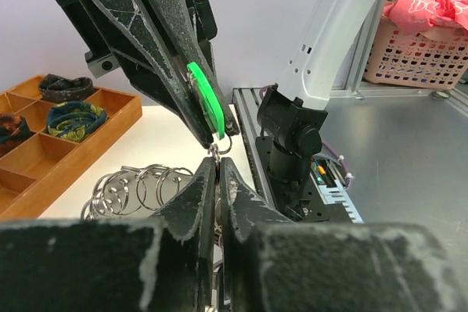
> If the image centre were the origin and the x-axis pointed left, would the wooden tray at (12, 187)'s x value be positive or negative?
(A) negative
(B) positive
(B) positive
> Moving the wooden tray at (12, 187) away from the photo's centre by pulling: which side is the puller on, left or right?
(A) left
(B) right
(A) left
